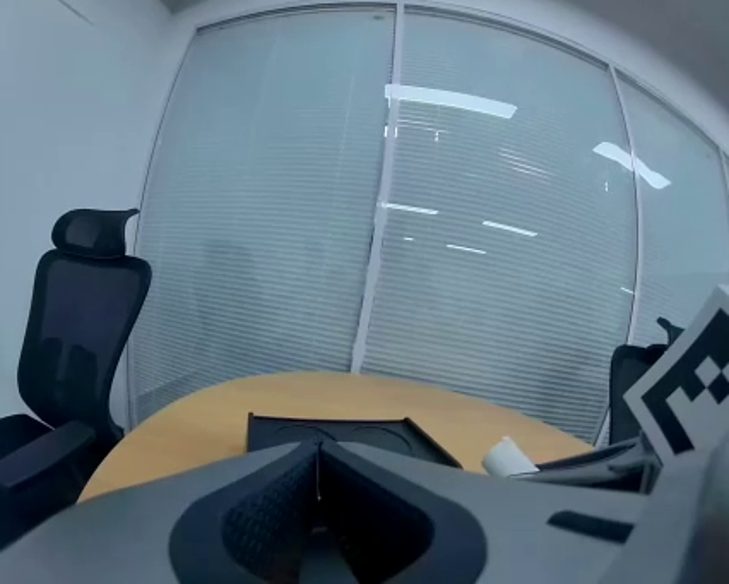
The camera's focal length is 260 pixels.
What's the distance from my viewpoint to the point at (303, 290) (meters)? Around 0.88m
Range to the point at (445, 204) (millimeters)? Around 870mm
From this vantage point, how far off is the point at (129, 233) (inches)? Around 35in
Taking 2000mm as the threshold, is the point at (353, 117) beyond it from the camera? Nope
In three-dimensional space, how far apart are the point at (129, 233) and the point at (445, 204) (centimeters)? Around 132cm
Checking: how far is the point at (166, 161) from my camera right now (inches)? Around 36in
